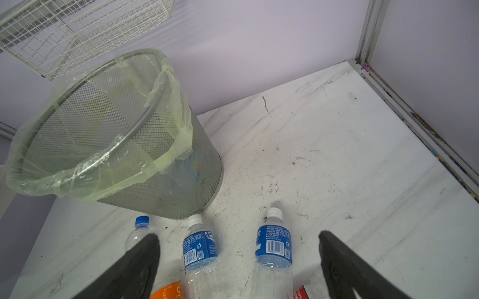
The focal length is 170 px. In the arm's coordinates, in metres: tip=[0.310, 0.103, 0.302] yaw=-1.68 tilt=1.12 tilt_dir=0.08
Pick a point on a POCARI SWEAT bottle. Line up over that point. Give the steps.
POCARI SWEAT bottle: pixel (272, 285)
Going straight down, the gripper lands at: (284, 260)
Gap right in the picture ≈ -0.035 m
Gap up in the picture ≈ -0.033 m
Picture right, in the arm's axes = (cos(yaw), sin(yaw)) = (cos(-1.68), sin(-1.68)) = (-0.109, -0.994)
Picture up, in the arm's axes = (-sin(yaw), cos(yaw)) = (0.994, -0.109)
Move = gap right × picture right + gap up × picture up = -0.035 × (-0.109, -0.994) + (-0.033) × (0.994, -0.109) = (-0.029, 0.038) m
Goal = tip + move = (0.310, 0.103) + (-0.029, 0.038) = (0.281, 0.141) m
Length of the move = √((-0.029)² + 0.038²) = 0.048 m
Lined up to begin with (within 0.02 m)? 0.048 ≥ 0.02, so no
